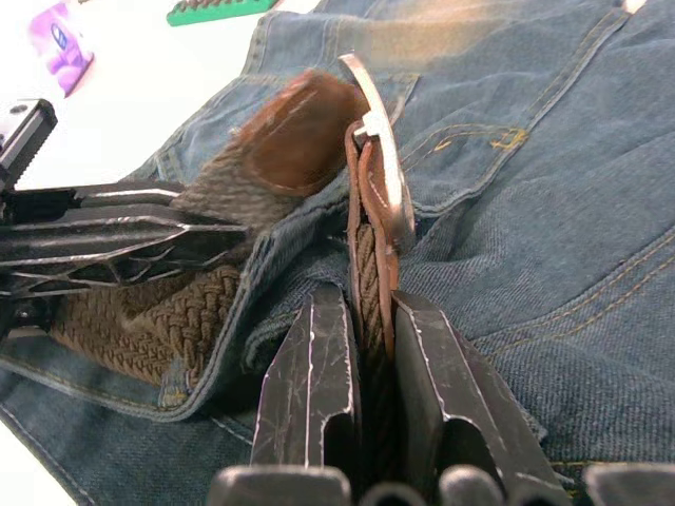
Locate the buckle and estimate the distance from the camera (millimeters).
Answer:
(391, 173), 89 millimeters

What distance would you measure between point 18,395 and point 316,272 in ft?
0.473

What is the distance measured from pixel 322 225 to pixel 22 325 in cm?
11.3

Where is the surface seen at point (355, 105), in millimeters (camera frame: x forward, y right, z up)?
(116, 6, 41)

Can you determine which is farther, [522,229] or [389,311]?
[522,229]

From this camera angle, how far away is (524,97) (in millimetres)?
208

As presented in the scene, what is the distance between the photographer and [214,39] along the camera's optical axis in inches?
17.01

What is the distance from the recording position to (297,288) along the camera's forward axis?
0.368 feet

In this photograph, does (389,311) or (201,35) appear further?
(201,35)

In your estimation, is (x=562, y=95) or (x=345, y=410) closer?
(x=345, y=410)

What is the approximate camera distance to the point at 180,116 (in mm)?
327

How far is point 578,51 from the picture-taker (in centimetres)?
22.3

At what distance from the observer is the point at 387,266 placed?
0.090 metres

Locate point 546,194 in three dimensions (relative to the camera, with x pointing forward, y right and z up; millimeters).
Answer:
(160, 82, 22)

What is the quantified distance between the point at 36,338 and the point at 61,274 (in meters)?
0.069

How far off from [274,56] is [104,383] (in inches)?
11.33

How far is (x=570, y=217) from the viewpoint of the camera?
0.150m

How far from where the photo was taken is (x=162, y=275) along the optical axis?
129 millimetres
